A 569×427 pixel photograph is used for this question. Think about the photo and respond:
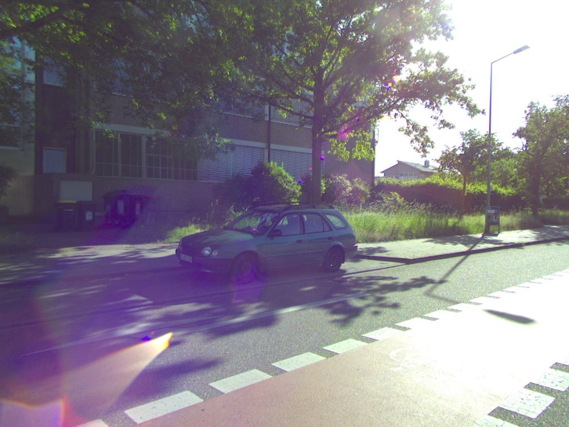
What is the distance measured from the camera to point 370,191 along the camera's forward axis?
32197 mm

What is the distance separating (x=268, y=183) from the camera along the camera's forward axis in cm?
1803

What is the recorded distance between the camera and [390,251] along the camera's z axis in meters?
12.1

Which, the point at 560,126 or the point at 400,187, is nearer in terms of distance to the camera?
the point at 400,187

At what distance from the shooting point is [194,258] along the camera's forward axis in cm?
763

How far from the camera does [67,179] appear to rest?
48.4ft

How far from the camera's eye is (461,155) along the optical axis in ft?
78.4

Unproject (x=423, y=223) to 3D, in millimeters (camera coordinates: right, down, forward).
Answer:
(5867, 386, 17860)

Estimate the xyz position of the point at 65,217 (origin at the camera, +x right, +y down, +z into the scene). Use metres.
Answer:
(-7.49, 0.13, 14.09)

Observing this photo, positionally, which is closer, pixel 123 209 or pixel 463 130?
pixel 123 209

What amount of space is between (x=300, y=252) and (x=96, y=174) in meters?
13.8

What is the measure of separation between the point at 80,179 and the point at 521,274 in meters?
14.1

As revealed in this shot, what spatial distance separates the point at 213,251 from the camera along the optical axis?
747 cm

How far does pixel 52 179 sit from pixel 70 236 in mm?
3198

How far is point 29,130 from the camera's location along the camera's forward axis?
1404 centimetres

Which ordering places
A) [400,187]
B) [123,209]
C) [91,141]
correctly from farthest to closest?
1. [400,187]
2. [91,141]
3. [123,209]

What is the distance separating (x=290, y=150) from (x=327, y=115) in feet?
37.5

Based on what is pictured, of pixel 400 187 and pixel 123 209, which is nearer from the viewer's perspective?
pixel 123 209

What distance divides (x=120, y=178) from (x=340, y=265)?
1350 cm

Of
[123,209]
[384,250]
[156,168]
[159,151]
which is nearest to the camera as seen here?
[384,250]

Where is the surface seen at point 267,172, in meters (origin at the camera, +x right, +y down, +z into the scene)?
(-0.81, -1.85, 19.50)

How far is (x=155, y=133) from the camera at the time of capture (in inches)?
347

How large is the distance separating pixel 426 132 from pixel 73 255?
49.9 feet
